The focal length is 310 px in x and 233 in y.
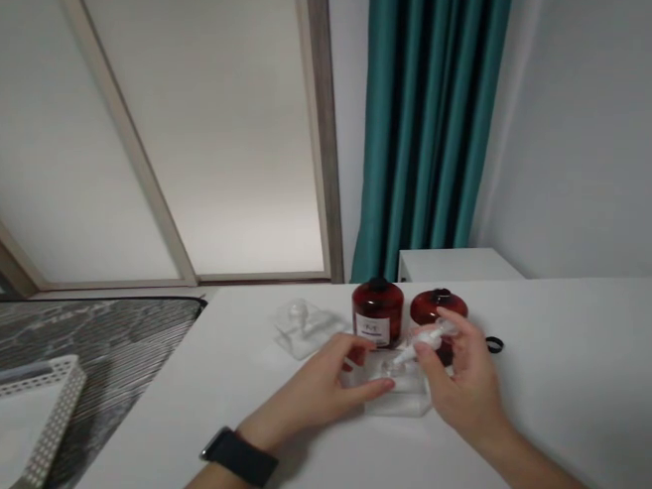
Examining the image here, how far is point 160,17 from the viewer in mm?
1083

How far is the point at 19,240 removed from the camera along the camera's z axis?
1.96 meters

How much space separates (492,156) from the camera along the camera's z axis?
1.23m

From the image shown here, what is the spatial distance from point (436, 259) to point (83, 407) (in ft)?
3.77

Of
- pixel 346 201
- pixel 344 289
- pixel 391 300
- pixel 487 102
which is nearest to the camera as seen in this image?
pixel 391 300

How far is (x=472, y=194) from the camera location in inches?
46.61

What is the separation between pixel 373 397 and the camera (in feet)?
1.12

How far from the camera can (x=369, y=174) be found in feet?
3.86

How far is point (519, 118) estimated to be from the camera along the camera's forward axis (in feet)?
3.54

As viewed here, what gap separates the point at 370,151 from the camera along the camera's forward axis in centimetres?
110.3

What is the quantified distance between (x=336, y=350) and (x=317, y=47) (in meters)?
1.17

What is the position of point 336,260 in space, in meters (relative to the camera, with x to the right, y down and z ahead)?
(0.061, 0.107, 1.642)

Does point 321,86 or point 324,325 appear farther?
point 321,86

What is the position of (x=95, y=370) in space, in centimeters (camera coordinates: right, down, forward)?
(-48.9, 35.5, 76.2)

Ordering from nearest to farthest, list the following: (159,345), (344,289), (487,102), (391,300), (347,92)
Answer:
(391,300)
(344,289)
(159,345)
(487,102)
(347,92)

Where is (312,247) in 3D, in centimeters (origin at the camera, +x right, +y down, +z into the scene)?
(-7.0, 1.7, 176.1)

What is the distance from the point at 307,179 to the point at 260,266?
31.00 inches

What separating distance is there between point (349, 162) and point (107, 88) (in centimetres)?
99.4

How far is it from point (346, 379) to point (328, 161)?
109.8cm

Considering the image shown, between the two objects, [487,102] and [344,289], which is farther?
[487,102]

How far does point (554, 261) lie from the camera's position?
3.582 feet

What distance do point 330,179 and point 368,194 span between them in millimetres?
206
